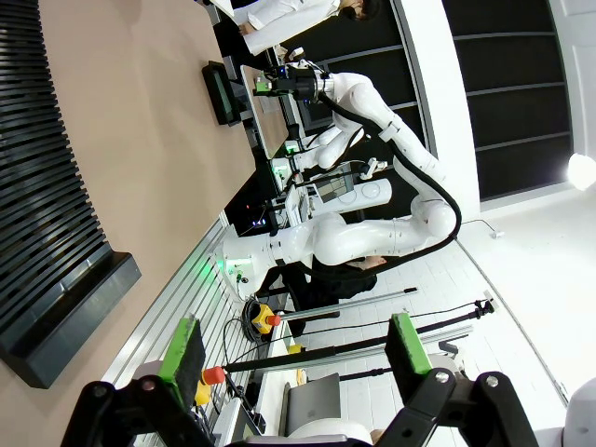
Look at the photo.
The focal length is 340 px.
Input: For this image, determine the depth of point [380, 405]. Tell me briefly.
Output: 2.51 m or so.
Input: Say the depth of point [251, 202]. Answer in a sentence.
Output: It's roughly 2.37 m from the lens.
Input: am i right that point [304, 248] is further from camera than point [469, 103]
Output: no
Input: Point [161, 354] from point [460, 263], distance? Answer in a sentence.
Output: I get 4.20 m.
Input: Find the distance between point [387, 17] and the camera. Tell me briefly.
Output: 4.11 m or so.
